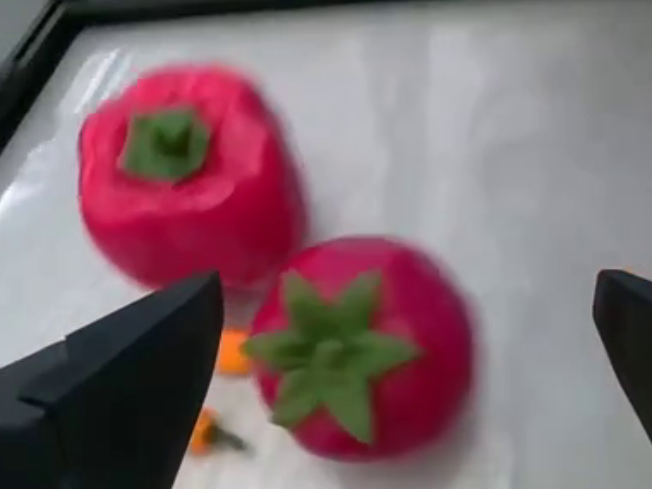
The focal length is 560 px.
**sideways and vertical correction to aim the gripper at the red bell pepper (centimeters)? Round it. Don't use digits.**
left: six centimetres, up: one centimetre

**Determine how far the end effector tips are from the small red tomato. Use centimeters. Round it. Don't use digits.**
three centimetres

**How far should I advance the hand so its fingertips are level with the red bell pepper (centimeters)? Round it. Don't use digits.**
seven centimetres

